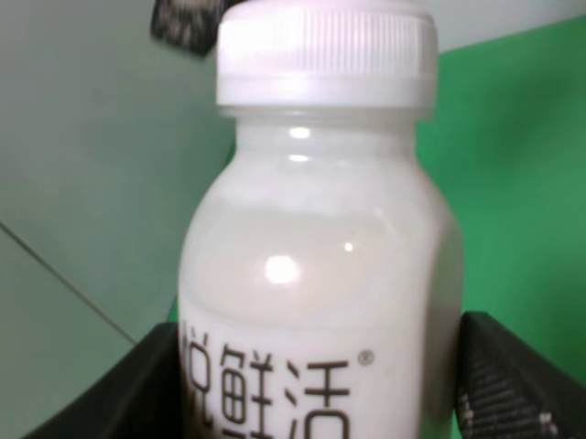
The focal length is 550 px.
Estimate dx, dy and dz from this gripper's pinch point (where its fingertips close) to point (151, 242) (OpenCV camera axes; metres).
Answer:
(-0.154, -0.010, 0.448)

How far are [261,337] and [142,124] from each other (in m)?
0.528

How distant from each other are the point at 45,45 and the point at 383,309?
1.618ft

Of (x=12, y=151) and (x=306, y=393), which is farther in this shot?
(x=12, y=151)

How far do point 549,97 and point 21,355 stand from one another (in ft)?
1.535

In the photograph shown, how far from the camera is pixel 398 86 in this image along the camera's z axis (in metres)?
0.089

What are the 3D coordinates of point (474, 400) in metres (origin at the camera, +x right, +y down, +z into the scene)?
(0.030, 0.030, 0.094)

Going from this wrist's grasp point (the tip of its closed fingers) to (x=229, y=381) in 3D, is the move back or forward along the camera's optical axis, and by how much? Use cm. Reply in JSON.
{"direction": "back", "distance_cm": 3.2}

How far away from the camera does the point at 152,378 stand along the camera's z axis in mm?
92

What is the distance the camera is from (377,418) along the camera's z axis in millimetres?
91

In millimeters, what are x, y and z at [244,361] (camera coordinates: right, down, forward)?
(-9, 23, 91)

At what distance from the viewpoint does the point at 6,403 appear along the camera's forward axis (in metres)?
0.421

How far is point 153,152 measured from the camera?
0.590 meters

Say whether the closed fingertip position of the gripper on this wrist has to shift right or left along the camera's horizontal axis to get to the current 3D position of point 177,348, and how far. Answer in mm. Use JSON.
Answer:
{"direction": "left", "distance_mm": 26}

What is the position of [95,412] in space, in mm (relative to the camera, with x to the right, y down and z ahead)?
(-28, 26, 78)

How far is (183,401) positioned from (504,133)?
16.47 inches

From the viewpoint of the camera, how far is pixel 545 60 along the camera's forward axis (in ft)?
1.580

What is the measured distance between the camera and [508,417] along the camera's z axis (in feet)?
0.273

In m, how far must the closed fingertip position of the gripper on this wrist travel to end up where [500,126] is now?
0.387

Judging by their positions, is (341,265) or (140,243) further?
(140,243)

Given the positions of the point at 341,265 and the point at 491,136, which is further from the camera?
the point at 491,136

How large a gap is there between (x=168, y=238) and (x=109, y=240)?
7.8 centimetres

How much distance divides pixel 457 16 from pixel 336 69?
1.609ft

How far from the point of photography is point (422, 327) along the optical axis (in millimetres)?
94

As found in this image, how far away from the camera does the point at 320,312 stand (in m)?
0.088
